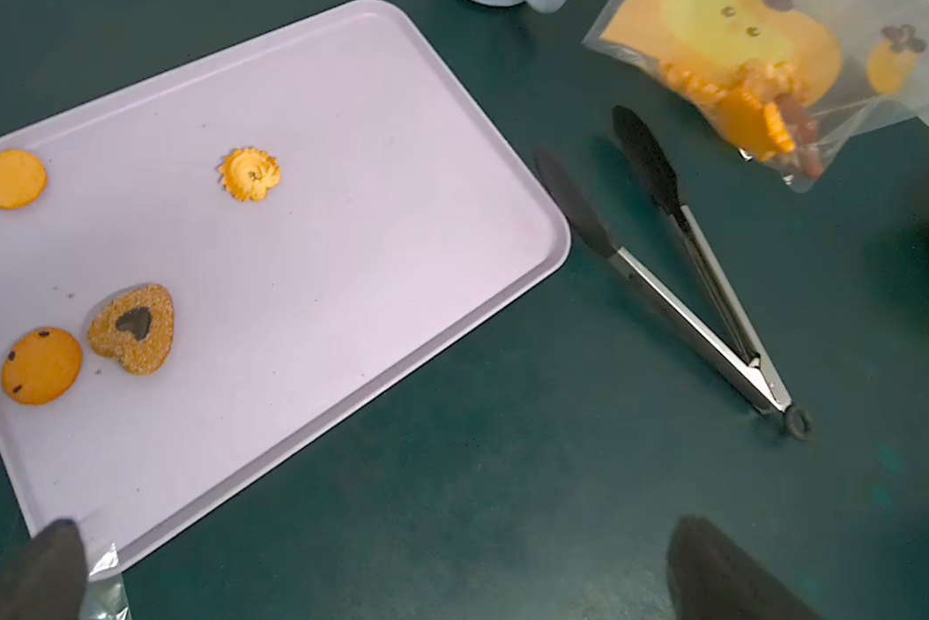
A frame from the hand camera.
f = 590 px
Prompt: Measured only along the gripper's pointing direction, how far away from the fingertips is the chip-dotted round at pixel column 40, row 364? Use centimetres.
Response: 21.1 centimetres

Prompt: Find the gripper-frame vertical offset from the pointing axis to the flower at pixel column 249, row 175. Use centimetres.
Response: down 7.3 centimetres

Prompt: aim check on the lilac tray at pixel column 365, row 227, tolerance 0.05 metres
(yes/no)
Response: no

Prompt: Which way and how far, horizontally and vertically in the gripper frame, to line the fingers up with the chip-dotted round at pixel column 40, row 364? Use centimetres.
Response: left 19.5 centimetres / down 13.6 centimetres

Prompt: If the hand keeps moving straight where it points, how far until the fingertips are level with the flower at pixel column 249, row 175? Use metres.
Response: 0.329 metres

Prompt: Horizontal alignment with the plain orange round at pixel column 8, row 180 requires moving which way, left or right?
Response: left

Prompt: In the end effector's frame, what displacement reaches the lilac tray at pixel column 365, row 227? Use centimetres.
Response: left 0.8 centimetres / down 10.4 centimetres / forward 31.3 centimetres

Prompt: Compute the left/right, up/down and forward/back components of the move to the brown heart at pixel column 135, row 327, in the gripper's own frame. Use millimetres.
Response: left 146 millimetres / down 127 millimetres / forward 233 millimetres

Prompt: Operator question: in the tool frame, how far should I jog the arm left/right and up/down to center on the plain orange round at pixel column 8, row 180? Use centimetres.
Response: left 24.3 centimetres / down 6.5 centimetres

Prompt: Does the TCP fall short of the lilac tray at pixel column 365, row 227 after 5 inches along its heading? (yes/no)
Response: yes

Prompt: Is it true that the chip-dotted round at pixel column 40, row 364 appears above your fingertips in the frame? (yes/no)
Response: yes

